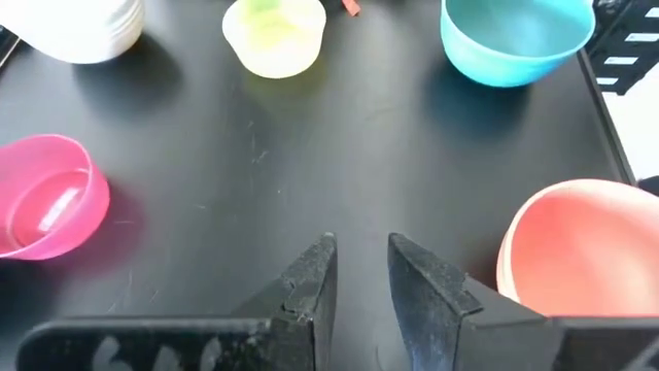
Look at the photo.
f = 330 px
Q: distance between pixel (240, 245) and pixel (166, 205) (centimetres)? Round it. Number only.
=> 9
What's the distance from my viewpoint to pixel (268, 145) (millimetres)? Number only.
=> 356
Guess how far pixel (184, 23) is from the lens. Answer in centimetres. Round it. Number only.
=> 45
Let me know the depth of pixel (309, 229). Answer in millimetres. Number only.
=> 312
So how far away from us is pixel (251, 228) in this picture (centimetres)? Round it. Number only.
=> 31
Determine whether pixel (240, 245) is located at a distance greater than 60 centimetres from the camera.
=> nope
